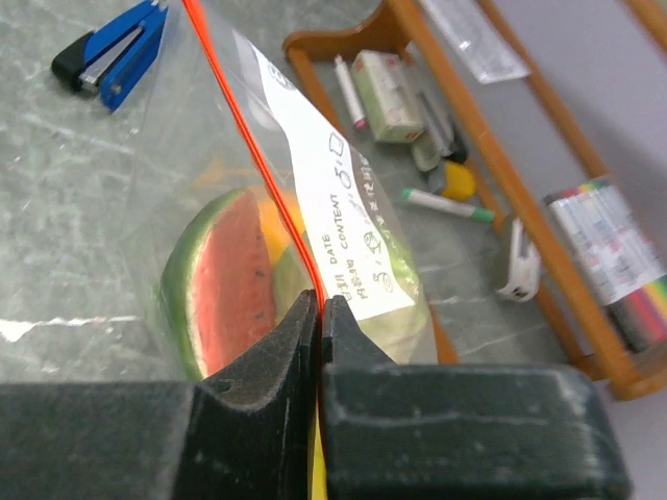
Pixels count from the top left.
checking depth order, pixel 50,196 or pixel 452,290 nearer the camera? pixel 50,196
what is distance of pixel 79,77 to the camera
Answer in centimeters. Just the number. 42.9
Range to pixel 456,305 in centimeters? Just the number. 50.3
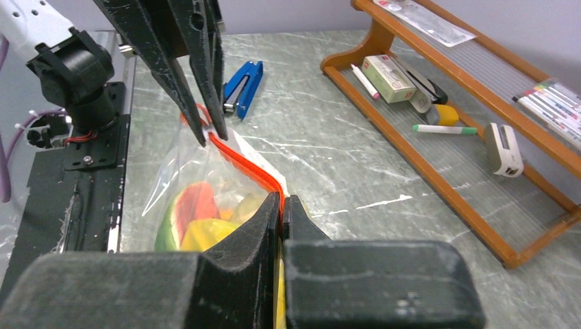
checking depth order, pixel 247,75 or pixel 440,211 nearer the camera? pixel 440,211
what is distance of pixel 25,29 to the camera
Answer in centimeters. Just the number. 35.0
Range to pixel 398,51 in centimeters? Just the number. 72.9
